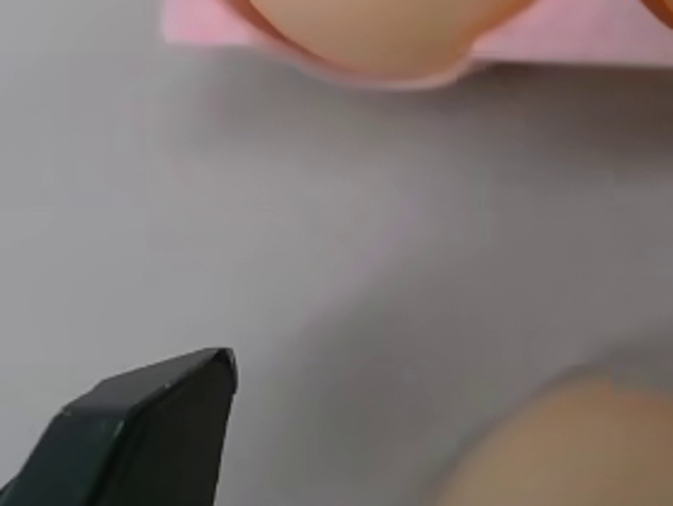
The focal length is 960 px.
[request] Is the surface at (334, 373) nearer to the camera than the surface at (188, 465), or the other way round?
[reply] The surface at (188, 465)
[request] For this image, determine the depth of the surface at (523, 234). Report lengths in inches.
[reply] 4.5 in
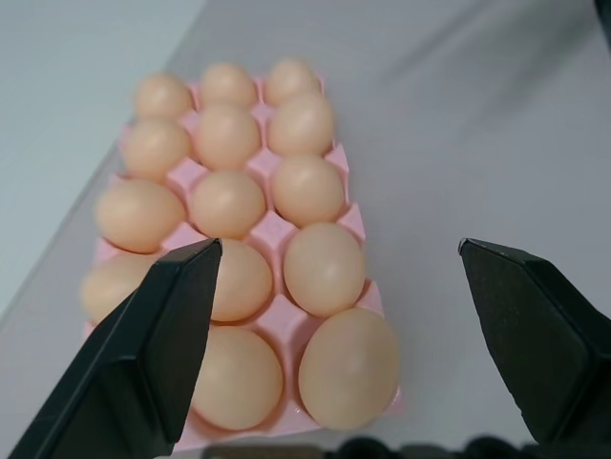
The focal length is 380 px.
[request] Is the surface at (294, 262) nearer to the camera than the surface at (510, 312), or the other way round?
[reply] The surface at (510, 312)
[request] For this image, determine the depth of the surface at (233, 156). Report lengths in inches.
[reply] 8.5 in
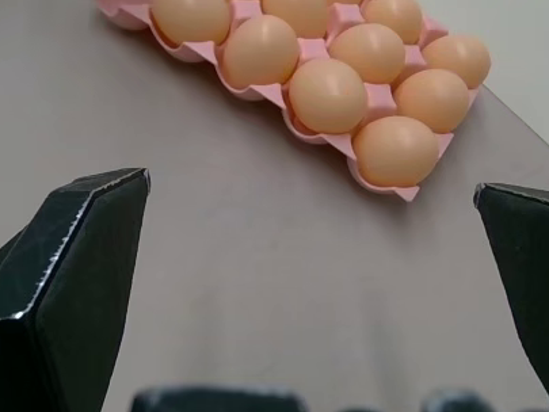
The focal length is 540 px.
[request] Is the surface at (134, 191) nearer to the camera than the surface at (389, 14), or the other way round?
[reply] The surface at (134, 191)
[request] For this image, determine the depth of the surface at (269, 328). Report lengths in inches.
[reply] 9.5 in
